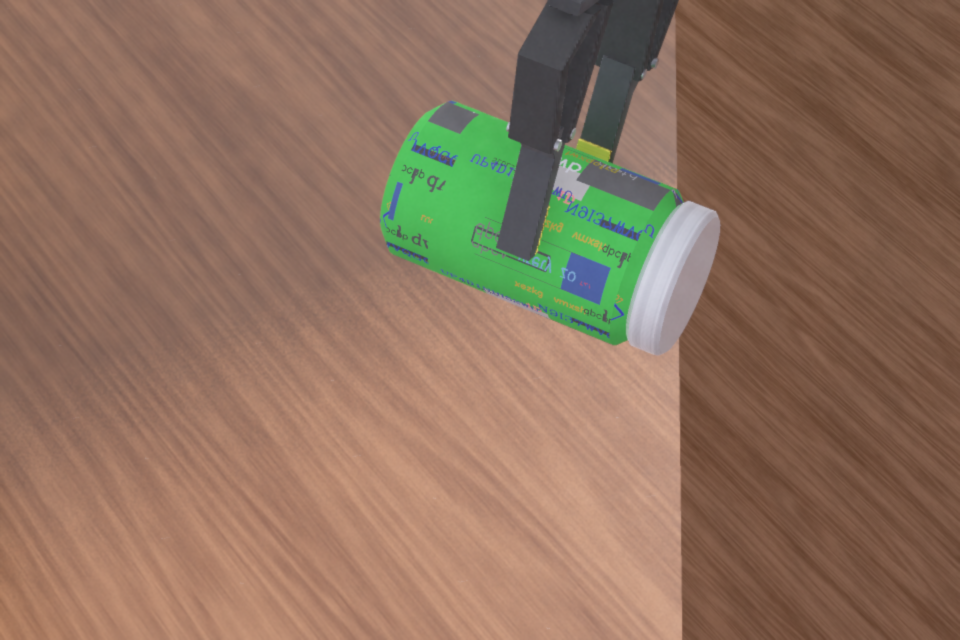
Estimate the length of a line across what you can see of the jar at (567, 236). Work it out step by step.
Real size ≈ 13.8 cm
Edges: (393, 166), (702, 290)
Apparent size = √((702 - 393)² + (290 - 166)²) = 333 px
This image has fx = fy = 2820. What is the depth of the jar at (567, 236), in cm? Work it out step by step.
Distance = focal length × real size / apparent size = 2820 × 13.8 / 333 = 116.9 cm
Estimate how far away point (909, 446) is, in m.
1.379
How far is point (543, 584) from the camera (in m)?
2.286
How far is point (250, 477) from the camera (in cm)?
240.5
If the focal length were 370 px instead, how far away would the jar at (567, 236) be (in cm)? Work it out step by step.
Distance = focal length × real size / apparent size = 370 × 13.8 / 333 = 15.3 cm
